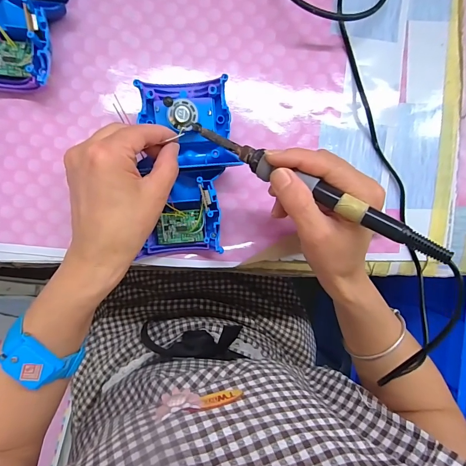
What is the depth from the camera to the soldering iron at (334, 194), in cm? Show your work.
Edge pixels: (193, 129), (452, 255)
Actual size across the line of sight ≈ 21.0 cm
Size in pixels = sqrt((452 - 193)^2 + (255 - 129)^2) = 288 px
Focal length ≈ 330 px
Distance from the camera = focal length * actual size / size in pixels = 330 * 21.0 / 288 = 24.1 cm
